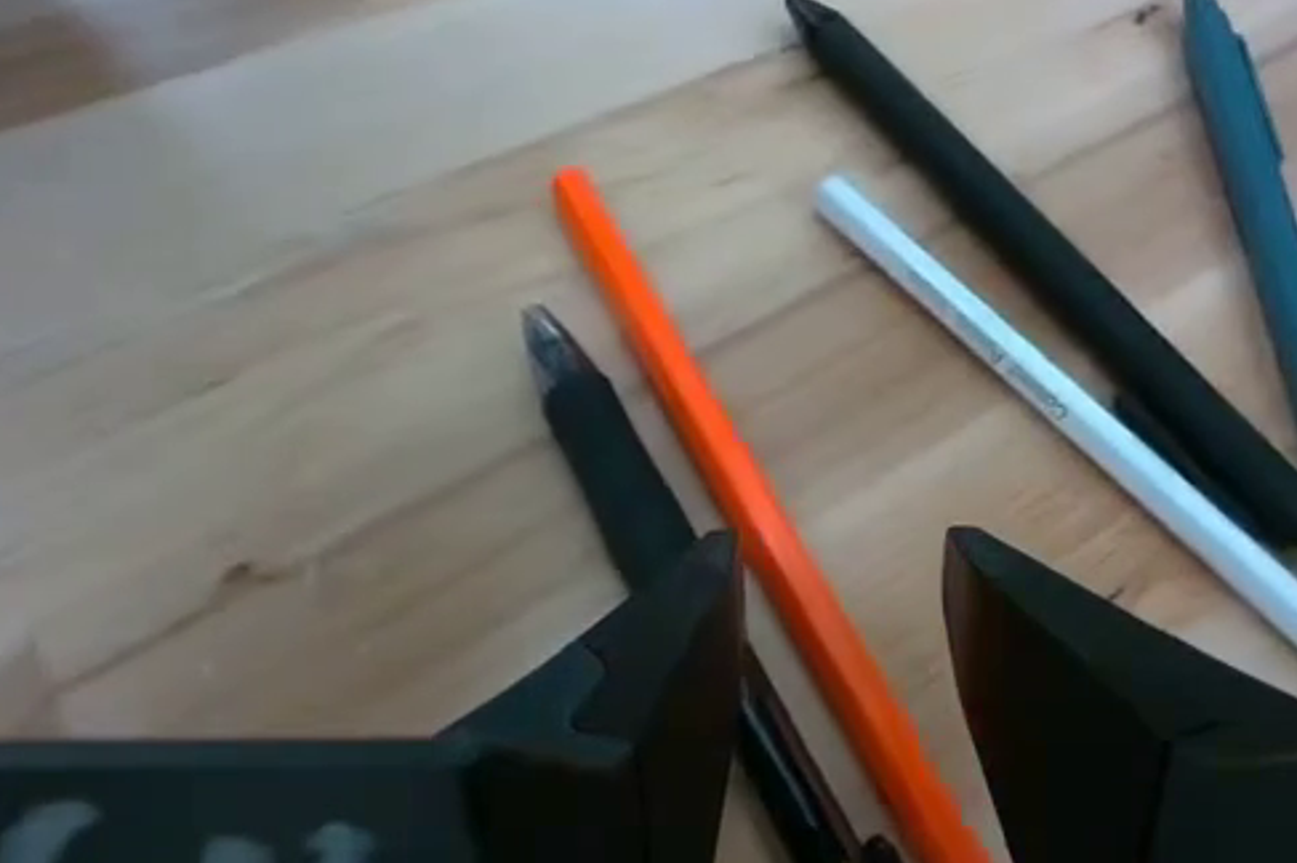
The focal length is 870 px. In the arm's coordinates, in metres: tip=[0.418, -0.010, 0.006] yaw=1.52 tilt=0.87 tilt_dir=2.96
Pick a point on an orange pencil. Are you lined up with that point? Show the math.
Orange pencil: pixel (821, 632)
Spot straight below the gripper: (817, 597)
Error right in the image: about 0.000 m
Error up in the image: about -0.005 m
Image right, in the arm's axes = (cos(yaw), sin(yaw)) = (cos(1.52), sin(1.52)) = (0.051, 0.999)
Image up, in the arm's axes = (-sin(yaw), cos(yaw)) = (-0.999, 0.051)
Move = error right * image right + error up * image up = 0.000 * (0.051, 0.999) + (-0.005) * (-0.999, 0.051) = (0.005, 0.000) m
Goal = tip + move = (0.418, -0.010) + (0.005, 0.000) = (0.423, -0.010) m
Distance to move = sqrt(0.005^2 + 0.000^2) = 0.005 m
Lined up (within 0.02 m)? 0.005 < 0.02, so yes
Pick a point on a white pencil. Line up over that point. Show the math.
White pencil: pixel (1266, 584)
Spot straight below the gripper: (817, 597)
Error right in the image: about 0.068 m
Error up in the image: about 0.003 m
Image right, in the arm's axes = (cos(yaw), sin(yaw)) = (cos(1.52), sin(1.52)) = (0.051, 0.999)
Image up, in the arm's axes = (-sin(yaw), cos(yaw)) = (-0.999, 0.051)
Move = error right * image right + error up * image up = 0.068 * (0.051, 0.999) + 0.003 * (-0.999, 0.051) = (0.000, 0.068) m
Goal = tip + move = (0.418, -0.010) + (0.000, 0.068) = (0.418, 0.058) m
Distance to move = sqrt(0.000^2 + 0.068^2) = 0.068 m
Lined up already (within 0.02 m)? 0.068 >= 0.02, so no
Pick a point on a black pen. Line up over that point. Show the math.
Black pen: pixel (1223, 446)
Spot straight below the gripper: (817, 597)
Error right in the image: about 0.066 m
Error up in the image: about 0.025 m
Image right, in the arm's axes = (cos(yaw), sin(yaw)) = (cos(1.52), sin(1.52)) = (0.051, 0.999)
Image up, in the arm's axes = (-sin(yaw), cos(yaw)) = (-0.999, 0.051)
Move = error right * image right + error up * image up = 0.066 * (0.051, 0.999) + 0.025 * (-0.999, 0.051) = (-0.022, 0.067) m
Goal = tip + move = (0.418, -0.010) + (-0.022, 0.067) = (0.396, 0.057) m
Distance to move = sqrt((-0.022)^2 + 0.067^2) = 0.071 m
Lined up already (within 0.02 m)? 0.071 >= 0.02, so no
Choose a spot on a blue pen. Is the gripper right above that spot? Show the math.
Blue pen: pixel (1218, 59)
Spot straight below the gripper: (817, 597)
Error right in the image: about 0.090 m
Error up in the image: about 0.119 m
Image right, in the arm's axes = (cos(yaw), sin(yaw)) = (cos(1.52), sin(1.52)) = (0.051, 0.999)
Image up, in the arm's axes = (-sin(yaw), cos(yaw)) = (-0.999, 0.051)
Move = error right * image right + error up * image up = 0.090 * (0.051, 0.999) + 0.119 * (-0.999, 0.051) = (-0.114, 0.096) m
Goal = tip + move = (0.418, -0.010) + (-0.114, 0.096) = (0.304, 0.086) m
Distance to move = sqrt((-0.114)^2 + 0.096^2) = 0.149 m
Lined up (within 0.02 m)? 0.149 >= 0.02, so no
